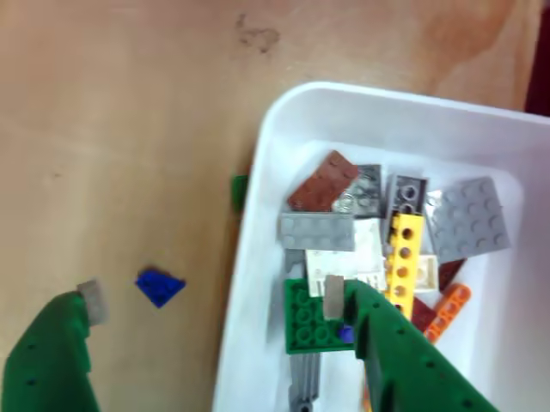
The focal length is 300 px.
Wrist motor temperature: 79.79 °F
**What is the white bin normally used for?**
Holding and storing small items

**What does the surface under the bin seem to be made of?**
Wood

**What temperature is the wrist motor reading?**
79.79 °F

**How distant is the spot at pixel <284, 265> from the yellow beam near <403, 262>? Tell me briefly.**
roughly 68 mm

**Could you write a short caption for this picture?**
A gripper reaches toward a white bin of colorful building bricks on a table.

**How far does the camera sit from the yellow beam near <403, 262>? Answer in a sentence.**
It's 171 mm away.

